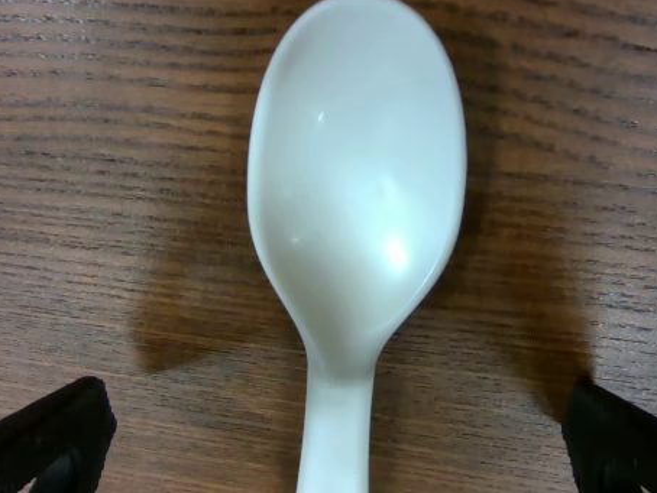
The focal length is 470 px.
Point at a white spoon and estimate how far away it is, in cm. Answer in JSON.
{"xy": [359, 146], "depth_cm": 6.5}
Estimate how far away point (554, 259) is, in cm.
8.2
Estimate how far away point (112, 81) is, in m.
0.076
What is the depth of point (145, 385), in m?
0.105
